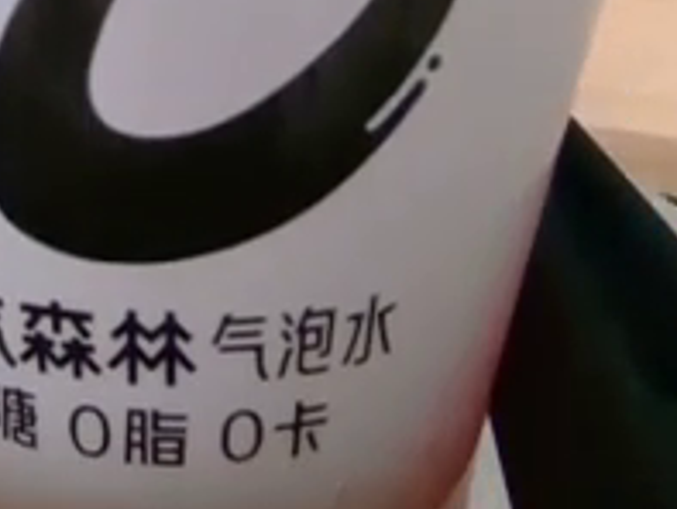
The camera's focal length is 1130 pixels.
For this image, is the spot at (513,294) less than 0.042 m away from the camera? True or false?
false
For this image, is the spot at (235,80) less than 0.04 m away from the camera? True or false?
false
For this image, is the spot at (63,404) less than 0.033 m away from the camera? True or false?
false
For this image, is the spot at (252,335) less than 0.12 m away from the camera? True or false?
true
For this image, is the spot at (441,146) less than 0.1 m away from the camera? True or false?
true
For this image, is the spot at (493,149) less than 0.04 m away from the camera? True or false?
false
